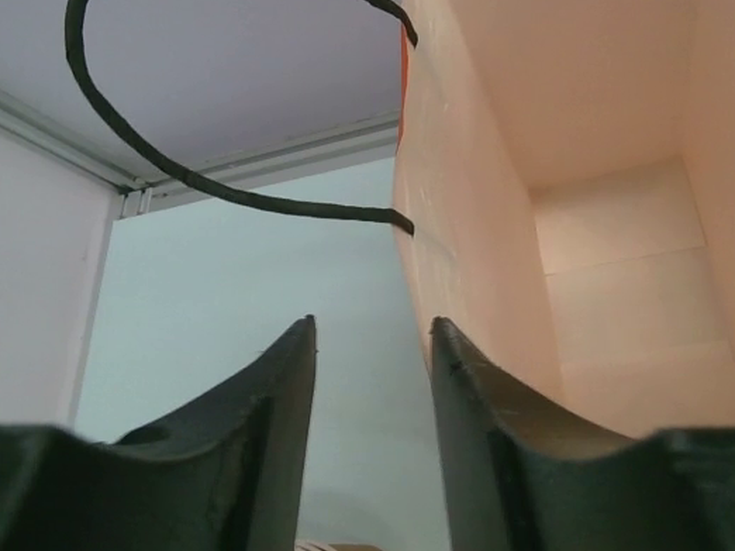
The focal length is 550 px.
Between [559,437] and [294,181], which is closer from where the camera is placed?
[559,437]

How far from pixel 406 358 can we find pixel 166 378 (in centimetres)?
25.3

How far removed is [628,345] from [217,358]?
35.4 cm

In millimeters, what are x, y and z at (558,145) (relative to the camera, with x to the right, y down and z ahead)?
(128, -87, 364)

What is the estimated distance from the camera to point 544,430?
7.5cm

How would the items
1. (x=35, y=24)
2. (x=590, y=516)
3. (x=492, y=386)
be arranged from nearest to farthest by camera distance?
(x=590, y=516)
(x=492, y=386)
(x=35, y=24)

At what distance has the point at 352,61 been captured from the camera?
1.609ft

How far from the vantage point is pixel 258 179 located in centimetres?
58.1

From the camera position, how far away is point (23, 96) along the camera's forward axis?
55.3cm

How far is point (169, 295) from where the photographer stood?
1.887ft

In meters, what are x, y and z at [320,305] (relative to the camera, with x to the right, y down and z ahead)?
(-0.042, 0.026, 0.488)

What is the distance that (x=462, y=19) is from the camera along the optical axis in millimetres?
259

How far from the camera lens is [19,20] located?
0.455 meters

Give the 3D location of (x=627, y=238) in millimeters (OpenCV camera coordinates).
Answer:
(184, -26, 384)

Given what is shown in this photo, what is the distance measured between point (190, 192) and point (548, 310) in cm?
43.0

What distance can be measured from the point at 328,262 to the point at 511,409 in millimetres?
417

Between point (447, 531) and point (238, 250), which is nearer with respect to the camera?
point (447, 531)

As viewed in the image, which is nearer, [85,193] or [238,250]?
[238,250]

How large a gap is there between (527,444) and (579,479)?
0.060 feet

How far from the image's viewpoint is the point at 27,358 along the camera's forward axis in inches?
22.82

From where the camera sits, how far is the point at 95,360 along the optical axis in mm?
596

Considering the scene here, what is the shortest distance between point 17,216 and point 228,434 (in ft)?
2.068

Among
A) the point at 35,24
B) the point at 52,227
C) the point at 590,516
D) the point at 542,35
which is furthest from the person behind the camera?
the point at 52,227
